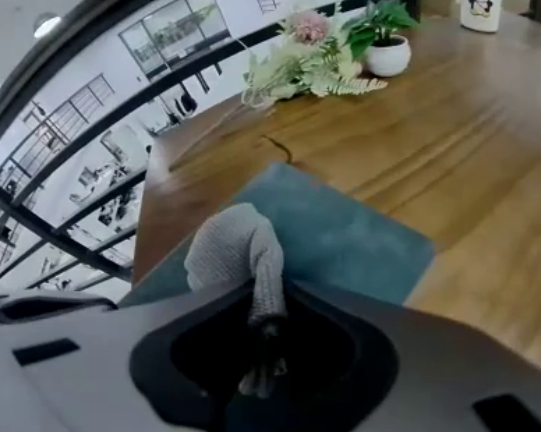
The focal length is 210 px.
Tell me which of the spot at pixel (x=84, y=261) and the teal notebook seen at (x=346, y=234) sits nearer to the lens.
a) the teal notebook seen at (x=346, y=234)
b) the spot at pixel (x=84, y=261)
a) the teal notebook seen at (x=346, y=234)
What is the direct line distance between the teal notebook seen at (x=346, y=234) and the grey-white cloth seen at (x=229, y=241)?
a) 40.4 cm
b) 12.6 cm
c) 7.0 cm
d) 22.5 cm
c) 7.0 cm
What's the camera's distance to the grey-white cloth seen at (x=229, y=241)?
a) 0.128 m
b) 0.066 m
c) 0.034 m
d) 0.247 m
a) 0.128 m
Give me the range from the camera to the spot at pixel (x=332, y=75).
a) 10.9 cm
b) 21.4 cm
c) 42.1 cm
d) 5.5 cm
b) 21.4 cm
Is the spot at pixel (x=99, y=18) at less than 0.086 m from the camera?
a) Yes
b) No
b) No
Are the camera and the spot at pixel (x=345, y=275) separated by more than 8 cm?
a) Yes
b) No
a) Yes
